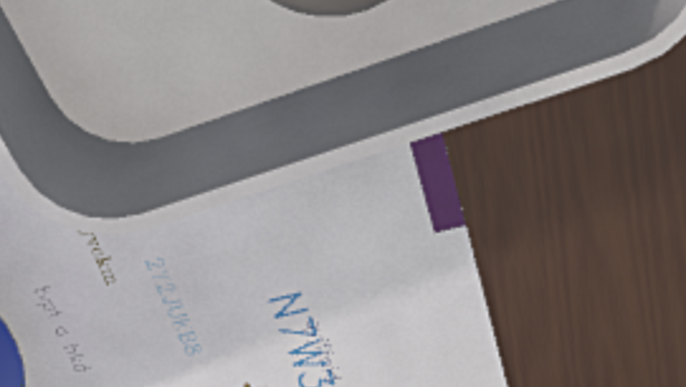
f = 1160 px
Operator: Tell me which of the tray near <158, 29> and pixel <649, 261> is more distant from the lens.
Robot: Pixel <649, 261>
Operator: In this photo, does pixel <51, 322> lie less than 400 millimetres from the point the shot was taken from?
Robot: Yes
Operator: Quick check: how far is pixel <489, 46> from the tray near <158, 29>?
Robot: About 66 millimetres
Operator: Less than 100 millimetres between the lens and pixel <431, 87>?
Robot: No
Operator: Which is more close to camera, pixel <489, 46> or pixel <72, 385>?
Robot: Pixel <489, 46>
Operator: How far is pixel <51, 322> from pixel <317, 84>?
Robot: About 90 millimetres
